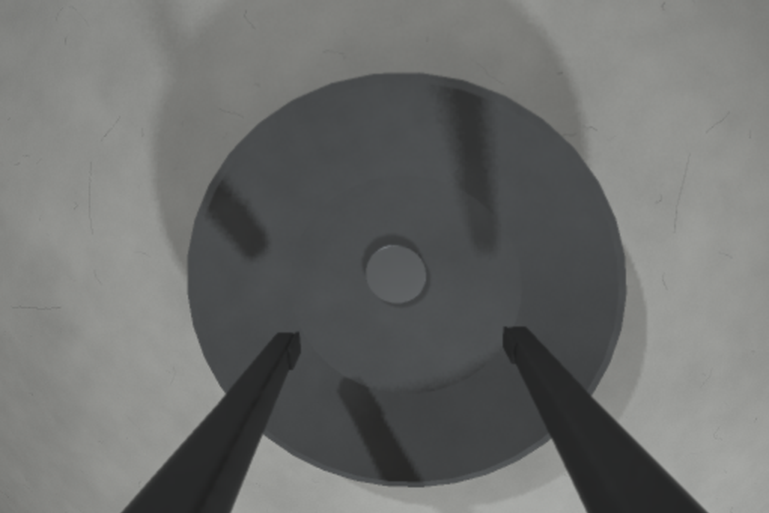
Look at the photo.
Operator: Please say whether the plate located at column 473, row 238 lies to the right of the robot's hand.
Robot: Yes.
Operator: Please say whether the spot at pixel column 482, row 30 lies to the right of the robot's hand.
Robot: Yes.
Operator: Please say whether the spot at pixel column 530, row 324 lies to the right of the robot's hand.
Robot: Yes.
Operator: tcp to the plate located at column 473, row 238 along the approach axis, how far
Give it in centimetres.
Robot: ~1.5 cm.
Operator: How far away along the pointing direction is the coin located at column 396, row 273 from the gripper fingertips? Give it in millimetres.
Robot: ~16 mm.
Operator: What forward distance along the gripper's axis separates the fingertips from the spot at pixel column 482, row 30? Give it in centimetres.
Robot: ~1.5 cm.
